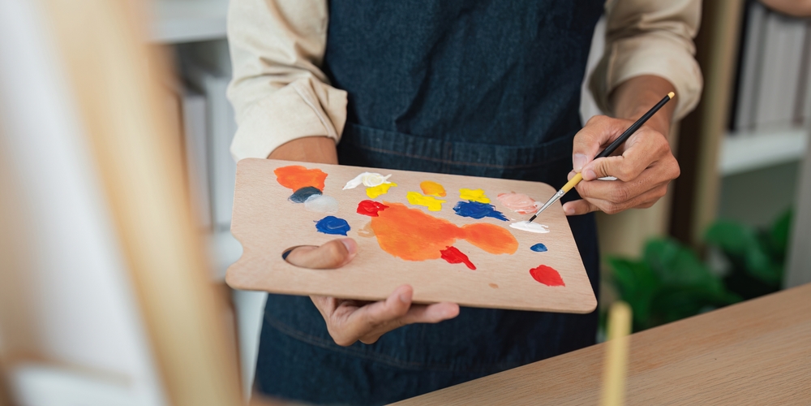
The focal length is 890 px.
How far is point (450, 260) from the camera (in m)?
0.755
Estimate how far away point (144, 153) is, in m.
0.387
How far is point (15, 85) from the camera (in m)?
0.389
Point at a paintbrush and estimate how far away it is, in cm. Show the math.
Position in the image: (605, 153)
Edge pixels: (529, 222), (675, 93)
Apparent span = sqrt((675 - 529)**2 + (222 - 93)**2) = 195 px
Real span ~ 18.5 cm
Distance from the camera = focal length * real span / apparent span = 890 * 18.5 / 195 = 84.4 cm
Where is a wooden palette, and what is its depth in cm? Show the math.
Position in the image: (385, 269)
Edge pixels: (233, 221), (583, 266)
Apparent span = sqrt((583 - 233)**2 + (266 - 221)**2) = 353 px
Real span ~ 29.5 cm
Distance from the camera = focal length * real span / apparent span = 890 * 29.5 / 353 = 74.4 cm
